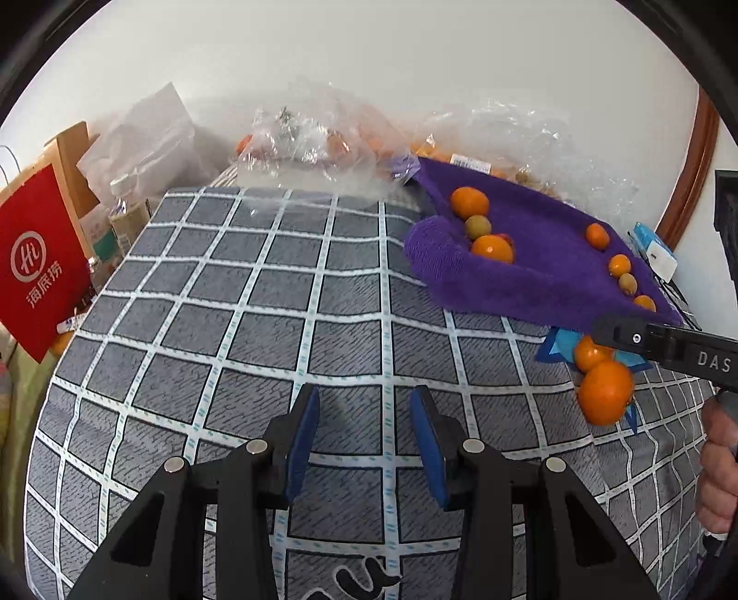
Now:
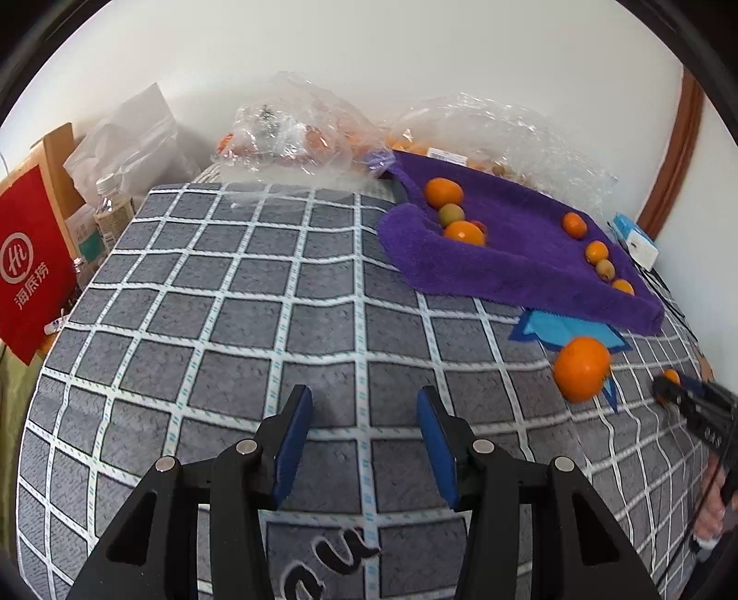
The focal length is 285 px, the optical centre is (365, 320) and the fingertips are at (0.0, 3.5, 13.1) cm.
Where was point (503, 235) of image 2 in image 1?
[528, 247]
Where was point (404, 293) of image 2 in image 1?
[431, 311]
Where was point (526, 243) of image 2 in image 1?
[551, 255]
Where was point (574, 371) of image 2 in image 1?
[598, 395]
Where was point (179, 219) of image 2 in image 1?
[196, 225]
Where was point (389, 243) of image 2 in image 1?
[416, 257]
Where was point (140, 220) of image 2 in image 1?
[155, 225]
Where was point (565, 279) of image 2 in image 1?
[590, 295]
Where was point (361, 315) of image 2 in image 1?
[388, 334]
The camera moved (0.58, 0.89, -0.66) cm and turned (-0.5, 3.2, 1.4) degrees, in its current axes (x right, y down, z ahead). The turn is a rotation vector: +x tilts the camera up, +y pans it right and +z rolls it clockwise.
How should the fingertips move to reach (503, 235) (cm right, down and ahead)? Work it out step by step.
Same point in image 1: (528, 247)
Lens distortion: too large to triangulate
Estimated depth ≈ 25.6 cm
Right of the camera ≈ 14.2 cm
Down from the camera ≈ -8.7 cm
From the fingertips = (right, down, depth) - fingertips = (14.2, -8.7, 25.6) - (0.0, 3.5, 13.1) = (14.2, -12.2, 12.5) cm
Between the fingers? no
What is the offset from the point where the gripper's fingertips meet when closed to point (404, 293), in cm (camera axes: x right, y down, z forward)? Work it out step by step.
Same point in image 1: (431, 311)
Lens distortion: small
Corrected for the turn = (431, 311) rotated by (0.5, -3.2, -1.4) degrees = (414, 307)
Disparity in y = 307 - 293 = 14 px
Pixels from centre = 307 - 320 = -13 px
Depth = (focal length * move down - pixels from centre * move ahead) / disparity = (285 * 0.89 - (-13) * (-0.66)) / 14 = (253.65 - 8.58) / 14 = 245.07 / 14 = 17.5 cm
Right of the camera = (x - centre x) * depth / focal length = (404 - 365) * 17.5 / 285 = 2.4 cm
Down from the camera = (y - centre y) * depth / focal length = (293 - 320) * 17.5 / 285 = -1.7 cm
From the fingertips = (right, down, depth) - fingertips = (2.4, -1.7, 17.5) - (0.0, 3.5, 13.1) = (2.4, -5.2, 4.4) cm
Between the fingers? no
